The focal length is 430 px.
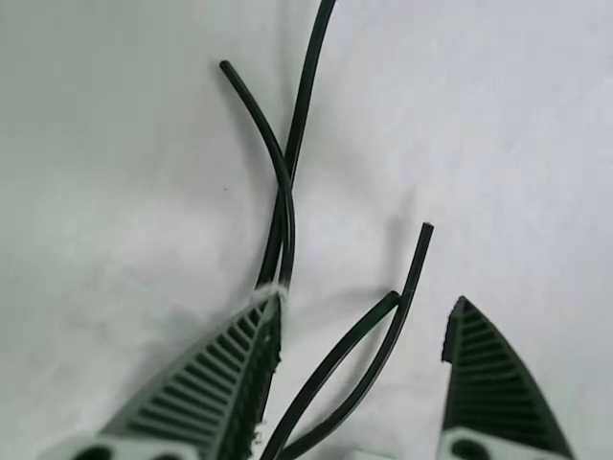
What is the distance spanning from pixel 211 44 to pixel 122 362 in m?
0.115

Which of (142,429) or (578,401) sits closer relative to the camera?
(142,429)

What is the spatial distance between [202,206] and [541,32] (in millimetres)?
145

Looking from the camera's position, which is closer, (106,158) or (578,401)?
(106,158)

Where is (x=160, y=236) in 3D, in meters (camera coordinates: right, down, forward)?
(-0.051, 0.002, 0.151)

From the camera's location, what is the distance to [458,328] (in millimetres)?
105

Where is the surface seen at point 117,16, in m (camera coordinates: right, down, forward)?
(-0.062, -0.071, 0.143)

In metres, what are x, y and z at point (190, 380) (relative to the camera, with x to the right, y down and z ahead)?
(-0.024, 0.031, 0.091)

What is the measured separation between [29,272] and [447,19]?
174mm

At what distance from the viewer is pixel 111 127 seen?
146 mm

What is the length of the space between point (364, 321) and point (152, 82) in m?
0.112

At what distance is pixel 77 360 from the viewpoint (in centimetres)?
15.2

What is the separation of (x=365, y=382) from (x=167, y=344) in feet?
0.248

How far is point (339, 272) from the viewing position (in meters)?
0.163

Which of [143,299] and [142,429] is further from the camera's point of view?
[143,299]

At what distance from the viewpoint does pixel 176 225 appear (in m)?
0.152

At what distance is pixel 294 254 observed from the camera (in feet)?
0.504

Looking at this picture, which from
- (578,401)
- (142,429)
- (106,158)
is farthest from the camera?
(578,401)

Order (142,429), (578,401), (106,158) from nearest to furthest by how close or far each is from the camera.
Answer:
(142,429)
(106,158)
(578,401)

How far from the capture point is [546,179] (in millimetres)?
173

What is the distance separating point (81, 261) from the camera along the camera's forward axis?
148mm

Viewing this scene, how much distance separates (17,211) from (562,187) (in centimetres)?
20.2

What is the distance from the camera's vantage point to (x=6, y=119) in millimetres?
142
